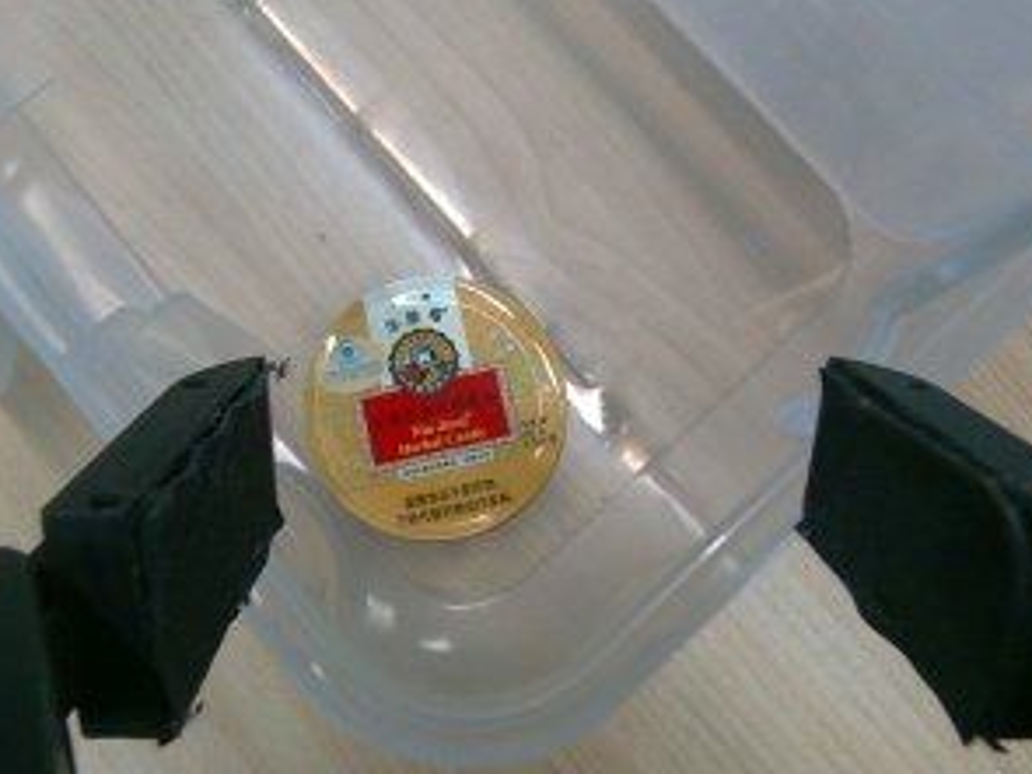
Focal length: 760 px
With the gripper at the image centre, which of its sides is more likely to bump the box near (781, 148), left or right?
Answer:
Right
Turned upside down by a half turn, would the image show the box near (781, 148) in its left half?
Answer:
Yes
